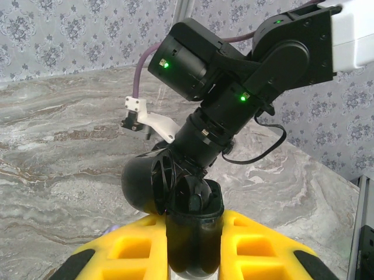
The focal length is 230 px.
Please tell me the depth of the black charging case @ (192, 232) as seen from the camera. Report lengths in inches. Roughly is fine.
Roughly 3 inches.
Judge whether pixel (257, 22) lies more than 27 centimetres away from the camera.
Yes
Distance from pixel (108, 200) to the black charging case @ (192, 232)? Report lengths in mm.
They're about 304 millimetres apart.
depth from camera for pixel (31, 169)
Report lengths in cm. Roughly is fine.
Estimated at 34 centimetres.
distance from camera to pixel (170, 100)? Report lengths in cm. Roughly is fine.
It's roughly 62 centimetres from the lens.
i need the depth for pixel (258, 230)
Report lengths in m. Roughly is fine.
It's 0.07 metres away.
